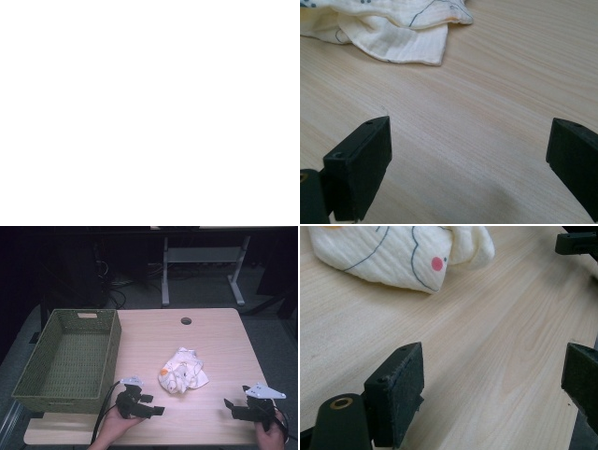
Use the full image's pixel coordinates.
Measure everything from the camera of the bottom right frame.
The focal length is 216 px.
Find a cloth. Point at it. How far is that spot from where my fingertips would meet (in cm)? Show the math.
Where the fingertips would meet: at (493, 357), depth ≈ 11.4 cm
Cloth: at (398, 251), depth ≈ 13.4 cm
Forward = object depth − fingertip depth = 13.4 − 11.4 = 2.0 cm
Right of the fingertips ≈ -5.7 cm
Down from the fingertips ≈ -6.5 cm
Straight-line distance = √(forward² + right² + down²) = √(2.0² + (-5.7)² + (-6.5)²) = 8.9 cm
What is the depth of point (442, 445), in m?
0.13
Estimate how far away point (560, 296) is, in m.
0.28
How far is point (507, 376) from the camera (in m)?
0.17
